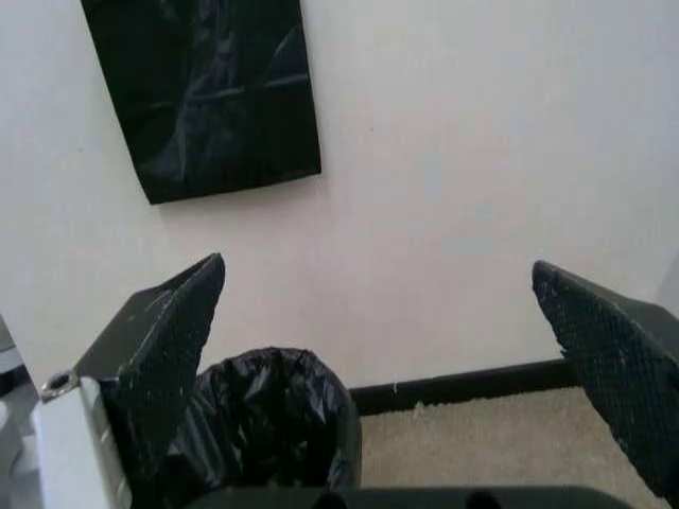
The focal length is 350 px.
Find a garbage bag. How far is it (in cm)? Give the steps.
Pixel: (208, 82)
Endpoints: (113, 102), (309, 75)
Size in pixels = sqrt((309 - 113)^2 + (102 - 75)^2) = 198 px
Actual size ≈ 29.9 cm
Distance = focal length * actual size / size in pixels = 350 * 29.9 / 198 = 52.9 cm
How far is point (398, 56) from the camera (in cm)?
52.2
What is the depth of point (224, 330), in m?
0.69
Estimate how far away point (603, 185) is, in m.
0.57
